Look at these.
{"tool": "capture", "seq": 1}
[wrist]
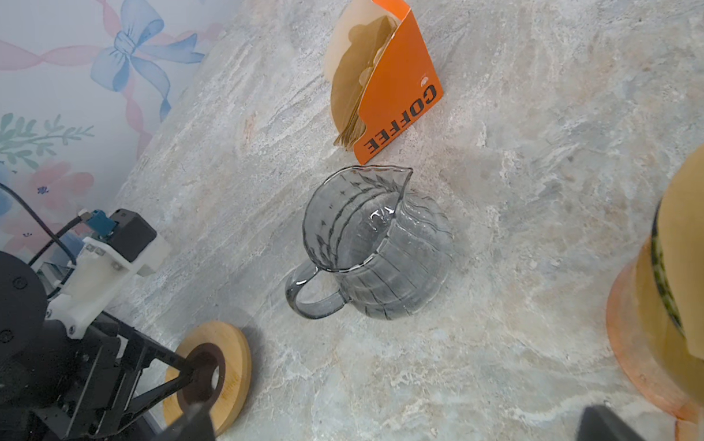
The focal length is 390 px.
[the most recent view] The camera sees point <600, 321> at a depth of 0.257 metres.
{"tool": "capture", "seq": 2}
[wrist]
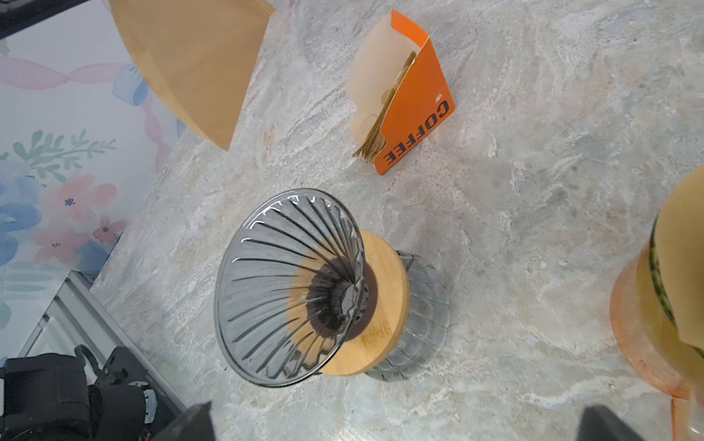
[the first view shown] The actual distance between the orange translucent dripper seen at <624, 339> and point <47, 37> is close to 0.752 metres.
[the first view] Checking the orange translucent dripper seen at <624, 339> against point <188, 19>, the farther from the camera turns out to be point <188, 19>.
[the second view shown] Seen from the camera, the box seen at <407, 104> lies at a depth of 0.365 metres.
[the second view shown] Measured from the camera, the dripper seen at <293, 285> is 0.296 metres away.
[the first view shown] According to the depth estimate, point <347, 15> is 0.336 metres from the camera.
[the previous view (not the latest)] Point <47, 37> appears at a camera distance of 0.584 metres.
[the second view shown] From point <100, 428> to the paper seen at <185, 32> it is 0.396 metres.
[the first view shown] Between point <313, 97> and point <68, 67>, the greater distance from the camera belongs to point <68, 67>.
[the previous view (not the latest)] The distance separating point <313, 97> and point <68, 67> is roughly 0.383 metres.
